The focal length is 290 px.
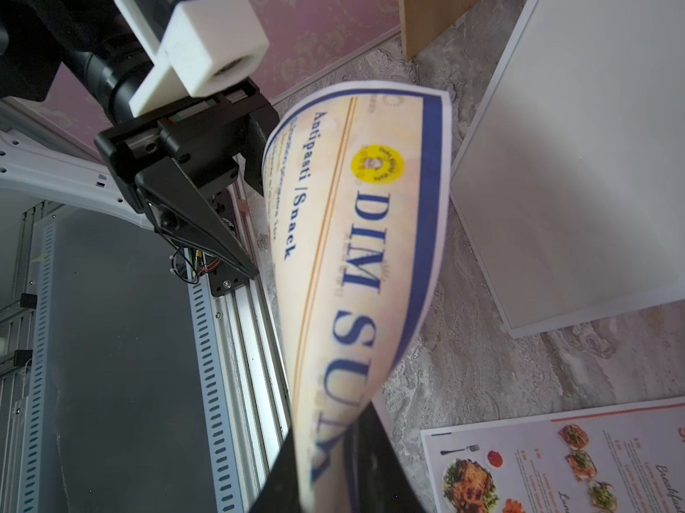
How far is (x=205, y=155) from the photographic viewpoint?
0.177 metres

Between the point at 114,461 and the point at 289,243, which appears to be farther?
the point at 114,461

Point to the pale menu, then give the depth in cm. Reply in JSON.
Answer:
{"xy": [587, 462], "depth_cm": 32.8}

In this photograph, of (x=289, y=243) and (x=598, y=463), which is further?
(x=598, y=463)

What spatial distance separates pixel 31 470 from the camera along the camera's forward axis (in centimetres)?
49.1

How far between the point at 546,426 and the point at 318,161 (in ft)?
1.353

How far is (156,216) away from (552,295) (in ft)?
1.134

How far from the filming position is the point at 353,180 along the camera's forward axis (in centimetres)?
8.0

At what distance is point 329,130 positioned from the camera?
90mm

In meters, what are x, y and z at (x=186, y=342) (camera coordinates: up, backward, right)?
(-0.139, -0.494, -0.274)

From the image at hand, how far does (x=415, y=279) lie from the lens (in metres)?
0.066

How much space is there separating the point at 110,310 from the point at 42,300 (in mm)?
204

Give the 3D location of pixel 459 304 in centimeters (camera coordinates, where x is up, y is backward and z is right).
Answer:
(-6.1, -40.7, 16.2)

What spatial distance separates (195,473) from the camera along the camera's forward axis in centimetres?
42.4

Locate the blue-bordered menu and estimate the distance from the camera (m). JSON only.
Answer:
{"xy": [364, 266], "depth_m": 0.068}

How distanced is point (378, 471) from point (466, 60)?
0.629 metres

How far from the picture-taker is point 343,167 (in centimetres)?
8.2

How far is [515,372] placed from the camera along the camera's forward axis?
36.8cm

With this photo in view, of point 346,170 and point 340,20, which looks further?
point 340,20
